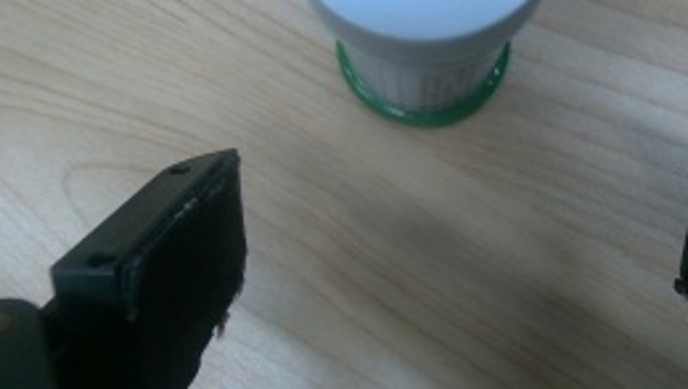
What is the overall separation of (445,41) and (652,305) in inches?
3.15

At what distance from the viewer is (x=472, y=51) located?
0.267 feet

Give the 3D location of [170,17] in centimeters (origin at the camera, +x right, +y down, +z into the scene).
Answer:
(-4.1, -4.3, 14.0)

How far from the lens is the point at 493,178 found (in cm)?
12.6

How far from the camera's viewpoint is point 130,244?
0.068 m

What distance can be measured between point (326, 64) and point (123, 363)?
0.278 feet

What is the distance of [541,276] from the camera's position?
122 millimetres

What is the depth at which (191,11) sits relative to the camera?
0.458 ft

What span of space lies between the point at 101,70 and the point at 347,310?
8.1 centimetres

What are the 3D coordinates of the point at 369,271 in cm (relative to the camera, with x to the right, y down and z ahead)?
(0.6, 1.7, 12.7)

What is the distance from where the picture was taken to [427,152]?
5.06 inches

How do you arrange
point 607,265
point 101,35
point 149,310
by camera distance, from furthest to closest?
1. point 101,35
2. point 607,265
3. point 149,310

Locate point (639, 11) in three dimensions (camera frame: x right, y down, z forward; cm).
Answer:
(6.9, -4.3, 12.6)

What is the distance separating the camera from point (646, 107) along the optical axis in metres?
0.123

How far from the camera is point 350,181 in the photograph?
130mm

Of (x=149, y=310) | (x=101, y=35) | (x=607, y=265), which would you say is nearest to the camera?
(x=149, y=310)

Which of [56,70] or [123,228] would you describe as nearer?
[123,228]

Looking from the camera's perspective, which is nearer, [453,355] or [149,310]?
[149,310]

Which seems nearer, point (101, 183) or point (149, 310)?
point (149, 310)

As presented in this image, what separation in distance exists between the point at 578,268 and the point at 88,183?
0.364ft

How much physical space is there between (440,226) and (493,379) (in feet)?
0.111

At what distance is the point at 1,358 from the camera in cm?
6.0

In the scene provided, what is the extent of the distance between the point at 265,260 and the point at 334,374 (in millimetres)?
28
